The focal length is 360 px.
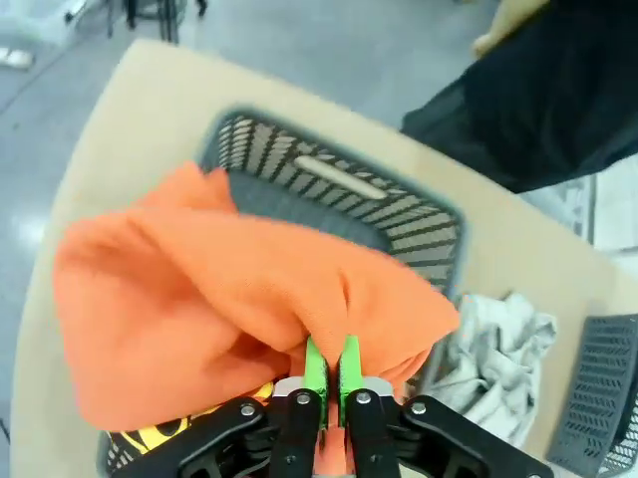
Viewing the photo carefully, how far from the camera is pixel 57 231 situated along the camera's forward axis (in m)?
0.301

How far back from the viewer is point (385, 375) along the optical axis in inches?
5.81

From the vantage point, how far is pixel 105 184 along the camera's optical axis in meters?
0.322

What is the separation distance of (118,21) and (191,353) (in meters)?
1.600

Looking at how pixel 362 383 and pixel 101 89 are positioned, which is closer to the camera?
pixel 362 383

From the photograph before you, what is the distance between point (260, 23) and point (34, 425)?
1521 mm

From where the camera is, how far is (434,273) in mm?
311

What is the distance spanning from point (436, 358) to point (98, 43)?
5.199 feet

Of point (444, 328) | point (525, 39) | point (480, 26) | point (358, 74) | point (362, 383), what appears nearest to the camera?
point (362, 383)

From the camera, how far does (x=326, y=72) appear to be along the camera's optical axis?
4.464 ft

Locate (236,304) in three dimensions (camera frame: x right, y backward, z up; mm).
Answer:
(-32, -138, -26)

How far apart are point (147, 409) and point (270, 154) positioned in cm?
22.8

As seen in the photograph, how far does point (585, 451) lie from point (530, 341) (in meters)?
0.256

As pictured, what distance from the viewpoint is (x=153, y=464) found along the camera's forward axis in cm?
7.1

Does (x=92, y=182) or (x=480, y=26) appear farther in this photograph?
(x=480, y=26)

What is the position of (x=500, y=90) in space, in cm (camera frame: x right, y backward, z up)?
(30.3, -51.1, 24.7)

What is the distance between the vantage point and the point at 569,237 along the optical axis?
0.518 metres

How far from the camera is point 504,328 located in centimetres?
41.6

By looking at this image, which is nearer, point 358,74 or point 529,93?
point 529,93

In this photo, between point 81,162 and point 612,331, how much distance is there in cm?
78.7

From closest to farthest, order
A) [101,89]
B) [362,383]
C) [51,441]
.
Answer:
[362,383]
[51,441]
[101,89]

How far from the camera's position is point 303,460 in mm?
77

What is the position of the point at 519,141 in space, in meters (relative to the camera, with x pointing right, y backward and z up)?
(0.347, -0.540, 0.167)
